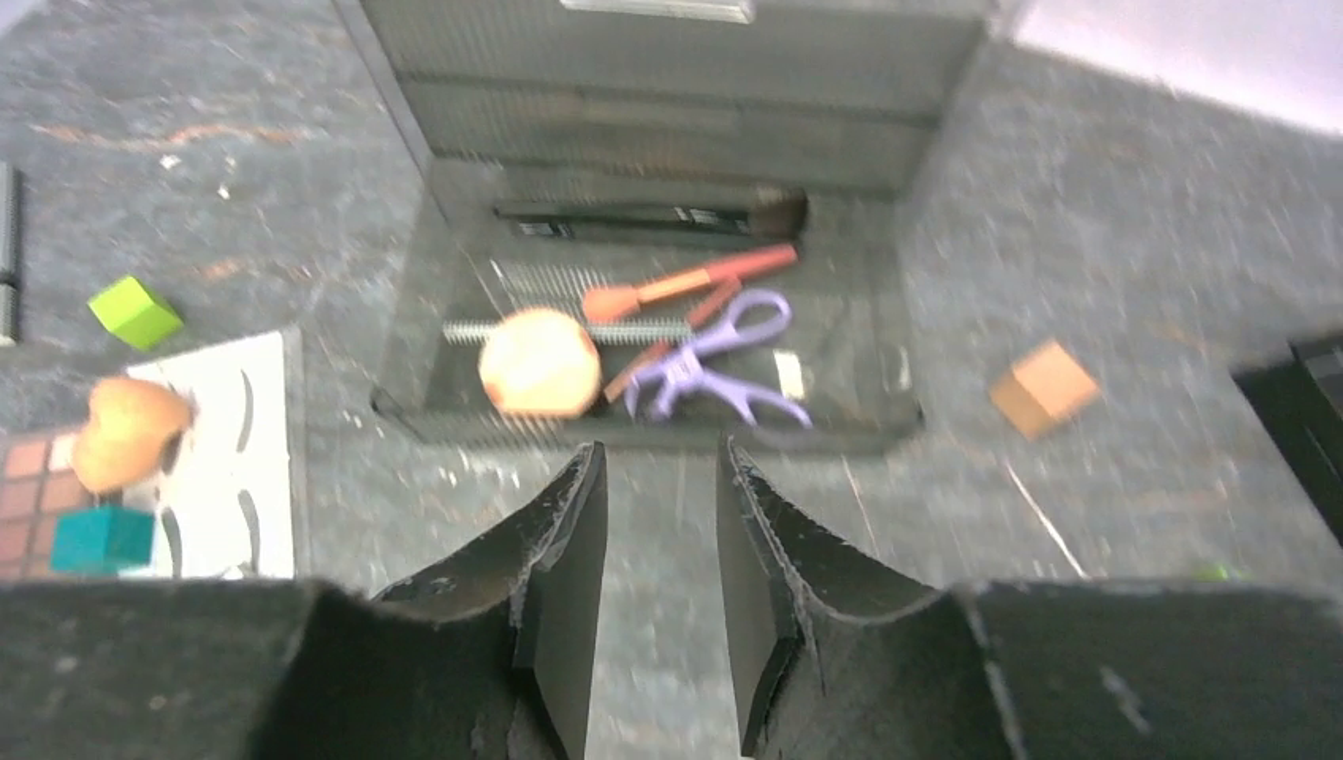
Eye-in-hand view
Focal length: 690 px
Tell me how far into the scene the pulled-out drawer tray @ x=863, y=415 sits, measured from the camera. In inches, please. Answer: ~13.6 inches
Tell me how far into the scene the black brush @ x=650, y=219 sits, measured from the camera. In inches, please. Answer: ~14.9 inches
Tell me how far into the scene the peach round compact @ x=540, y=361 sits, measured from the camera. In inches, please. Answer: ~13.0 inches
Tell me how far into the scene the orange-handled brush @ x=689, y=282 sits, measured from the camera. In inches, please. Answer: ~14.2 inches
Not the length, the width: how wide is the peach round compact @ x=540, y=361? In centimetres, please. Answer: ~6.0 centimetres
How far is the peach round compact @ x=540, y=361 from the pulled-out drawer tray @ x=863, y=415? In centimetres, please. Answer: ~16.3 centimetres
